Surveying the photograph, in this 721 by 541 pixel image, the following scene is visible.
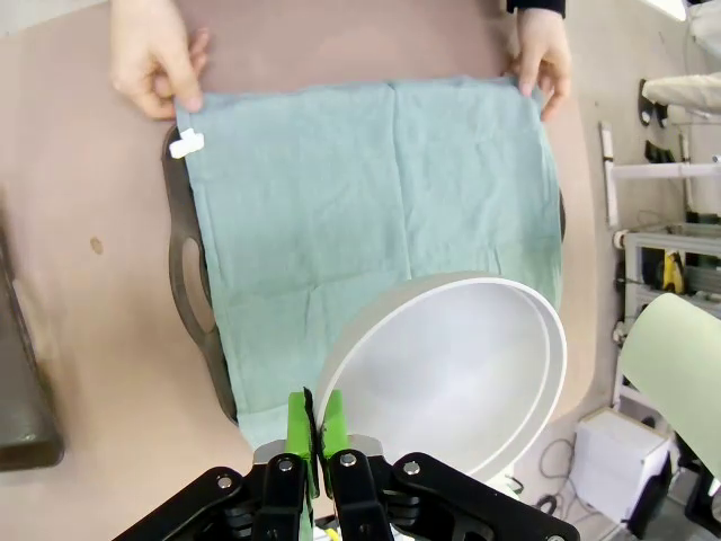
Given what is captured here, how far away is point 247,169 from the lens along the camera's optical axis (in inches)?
13.46

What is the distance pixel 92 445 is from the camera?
0.339m

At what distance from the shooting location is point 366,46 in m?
0.366

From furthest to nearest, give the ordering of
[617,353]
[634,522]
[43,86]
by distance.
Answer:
[617,353], [634,522], [43,86]

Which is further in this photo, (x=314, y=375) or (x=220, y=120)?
(x=314, y=375)

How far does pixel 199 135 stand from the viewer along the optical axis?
31.1 centimetres

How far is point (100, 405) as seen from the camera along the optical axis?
33.9 centimetres

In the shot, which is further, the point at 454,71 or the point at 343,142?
the point at 454,71

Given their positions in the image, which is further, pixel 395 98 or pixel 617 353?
pixel 617 353

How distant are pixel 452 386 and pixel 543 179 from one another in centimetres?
34.6

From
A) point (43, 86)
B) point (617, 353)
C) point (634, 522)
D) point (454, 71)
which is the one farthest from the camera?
point (617, 353)

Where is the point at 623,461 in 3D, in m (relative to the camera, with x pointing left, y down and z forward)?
(-1.312, 0.879, 1.524)

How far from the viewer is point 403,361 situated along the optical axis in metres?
0.167

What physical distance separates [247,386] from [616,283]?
6.586 feet

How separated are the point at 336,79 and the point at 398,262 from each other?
0.622ft

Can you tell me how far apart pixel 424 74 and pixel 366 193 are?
0.148m

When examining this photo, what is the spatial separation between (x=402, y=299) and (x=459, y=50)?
1.270 feet

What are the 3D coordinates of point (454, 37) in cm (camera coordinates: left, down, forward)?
(-11.5, -27.0, 39.3)

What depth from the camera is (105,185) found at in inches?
12.36

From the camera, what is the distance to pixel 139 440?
1.165 feet

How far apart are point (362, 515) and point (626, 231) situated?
2.110 meters

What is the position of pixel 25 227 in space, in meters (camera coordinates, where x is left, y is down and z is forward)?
(0.303, -0.048, 0.292)

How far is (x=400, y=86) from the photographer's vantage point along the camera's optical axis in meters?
0.359
